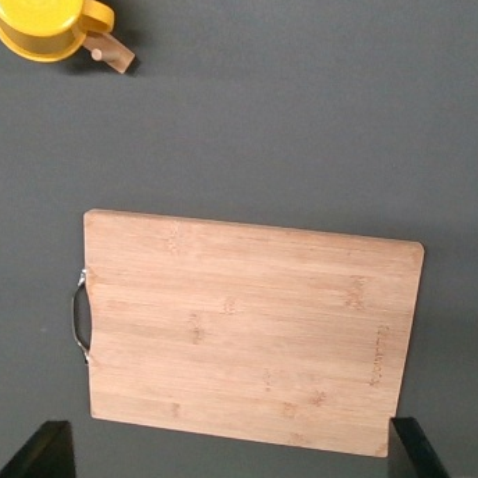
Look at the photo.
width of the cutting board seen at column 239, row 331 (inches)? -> Around 12.8 in, I'd say.
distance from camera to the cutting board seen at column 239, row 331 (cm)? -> The depth is 54.9 cm.
